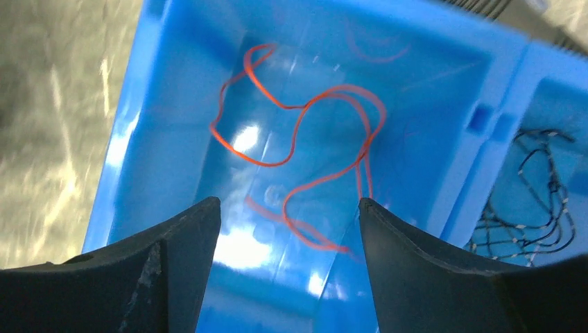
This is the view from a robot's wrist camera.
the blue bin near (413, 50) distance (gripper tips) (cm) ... 9.5
